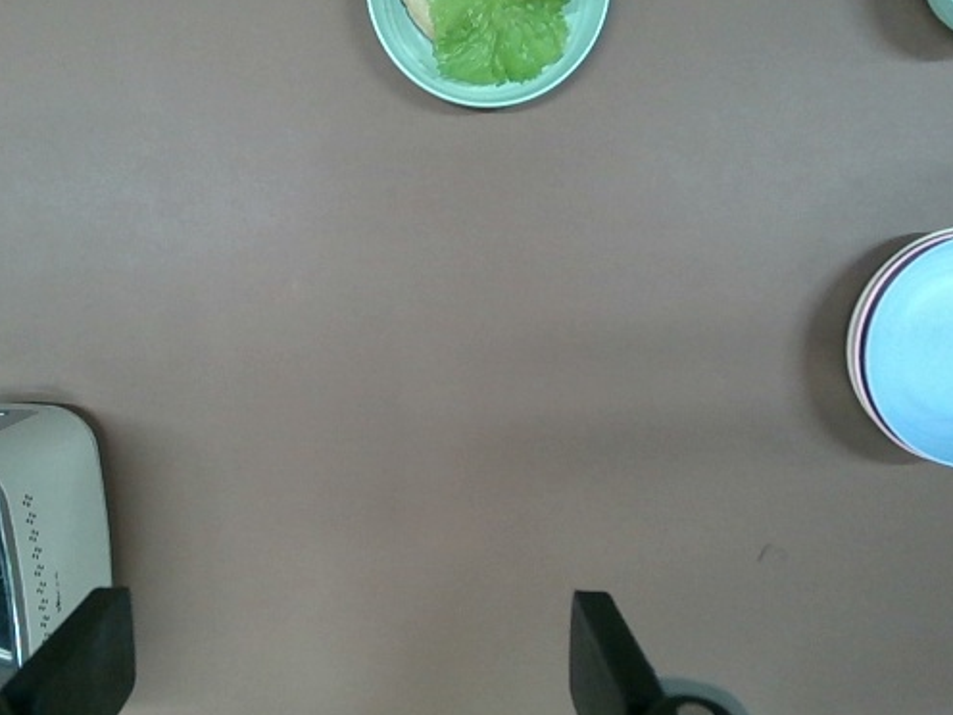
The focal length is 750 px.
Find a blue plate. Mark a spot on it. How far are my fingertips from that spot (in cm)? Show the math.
Where the fingertips would meet: at (351, 636), depth ≈ 16.4 cm
Blue plate: at (936, 331), depth ≈ 65.4 cm
Ahead = object depth - fingertip depth = 65.4 - 16.4 = 49.0 cm
Right of the fingertips ≈ 48.7 cm
Down from the fingertips ≈ -8.2 cm
Total distance = sqrt(ahead^2 + right^2 + down^2) = sqrt(49.0^2 + 48.7^2 + (-8.2)^2) = 69.6 cm
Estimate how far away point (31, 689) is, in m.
0.115
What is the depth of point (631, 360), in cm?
66.6
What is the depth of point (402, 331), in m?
0.660
